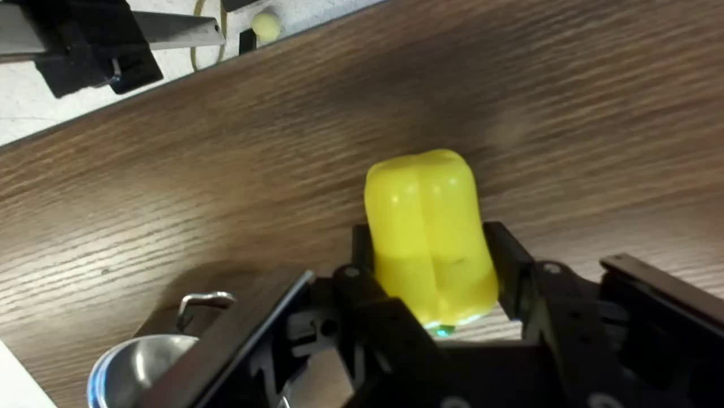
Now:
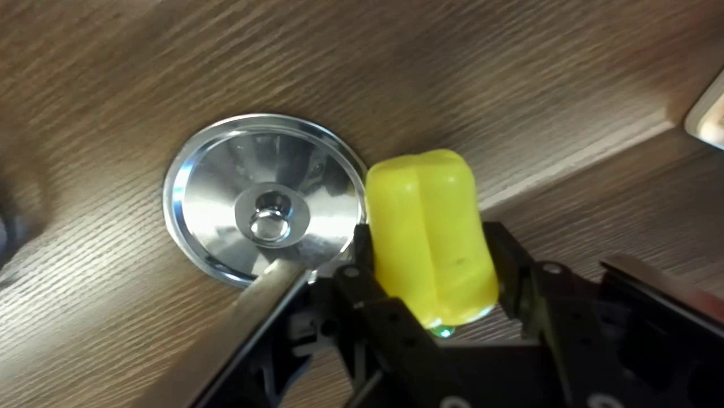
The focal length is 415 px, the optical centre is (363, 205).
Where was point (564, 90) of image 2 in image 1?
out of view
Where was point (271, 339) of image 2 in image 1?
on the gripper
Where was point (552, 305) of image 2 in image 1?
on the gripper
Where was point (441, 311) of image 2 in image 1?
moved
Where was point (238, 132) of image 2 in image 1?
hidden
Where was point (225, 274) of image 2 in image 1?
out of view
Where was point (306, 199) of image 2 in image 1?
out of view
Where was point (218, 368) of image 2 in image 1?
on the gripper
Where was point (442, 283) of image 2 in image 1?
moved
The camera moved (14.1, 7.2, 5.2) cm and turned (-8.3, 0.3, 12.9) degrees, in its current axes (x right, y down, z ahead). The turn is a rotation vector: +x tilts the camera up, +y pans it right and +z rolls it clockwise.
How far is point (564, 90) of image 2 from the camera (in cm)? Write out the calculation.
Match in image 1: out of view, so can't triangulate
Depth ≈ 17.6 cm
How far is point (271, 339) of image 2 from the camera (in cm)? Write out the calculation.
Match in image 1: it moves with the camera, so can't triangulate
Depth ≈ 9.7 cm
